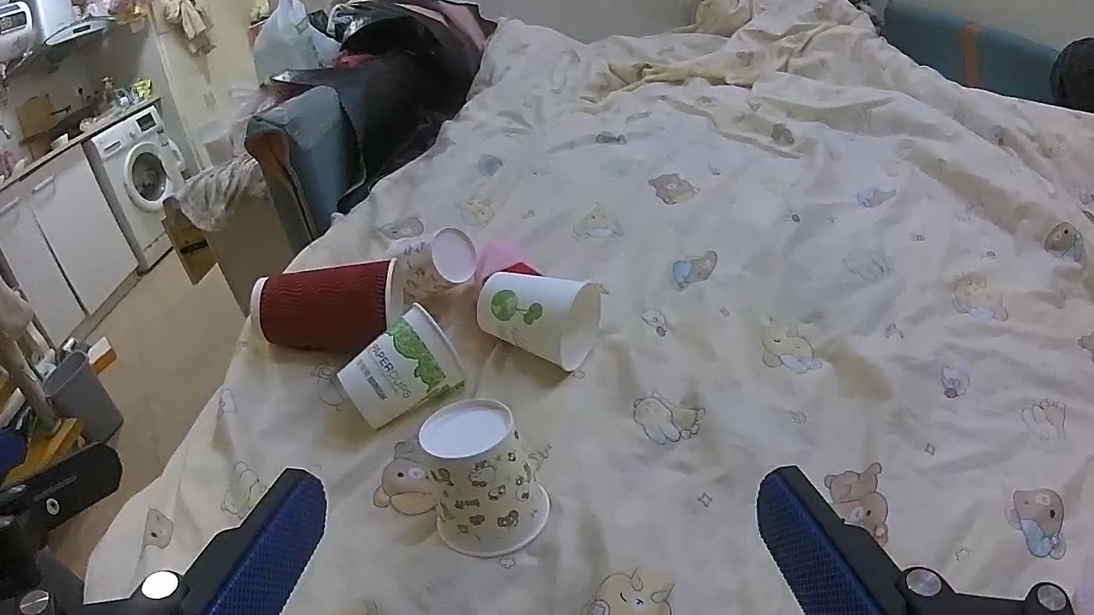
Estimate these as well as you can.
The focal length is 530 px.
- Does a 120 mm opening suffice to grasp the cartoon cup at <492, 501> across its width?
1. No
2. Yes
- 2. Yes
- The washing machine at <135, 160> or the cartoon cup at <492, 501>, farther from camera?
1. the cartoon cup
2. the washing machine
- 2. the washing machine
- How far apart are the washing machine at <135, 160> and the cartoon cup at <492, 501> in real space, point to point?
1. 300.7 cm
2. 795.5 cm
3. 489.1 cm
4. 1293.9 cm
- 1. 300.7 cm
